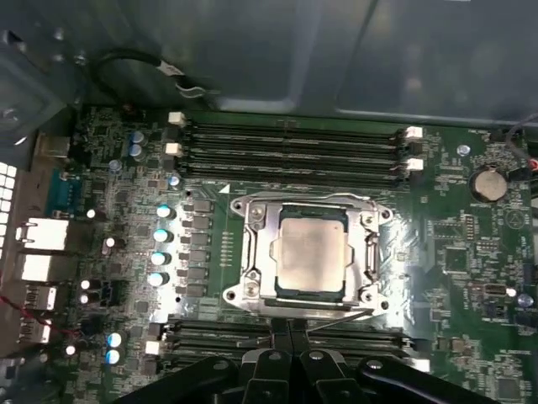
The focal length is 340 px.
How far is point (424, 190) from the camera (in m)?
0.215
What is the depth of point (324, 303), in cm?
19.9
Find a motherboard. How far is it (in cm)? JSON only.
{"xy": [397, 223], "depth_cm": 21.1}
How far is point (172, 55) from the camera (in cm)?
17.2
